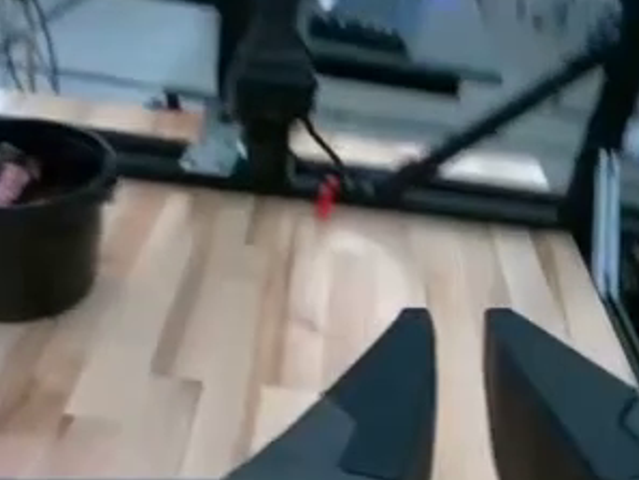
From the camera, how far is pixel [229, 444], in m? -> 0.495 meters
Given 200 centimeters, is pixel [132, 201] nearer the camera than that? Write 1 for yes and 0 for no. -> 1
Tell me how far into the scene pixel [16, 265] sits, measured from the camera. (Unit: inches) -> 21.2 inches
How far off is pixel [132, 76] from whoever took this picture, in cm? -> 317.5 centimeters
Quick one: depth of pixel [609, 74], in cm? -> 67.5 centimeters
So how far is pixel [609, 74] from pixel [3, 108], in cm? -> 69.3 centimeters
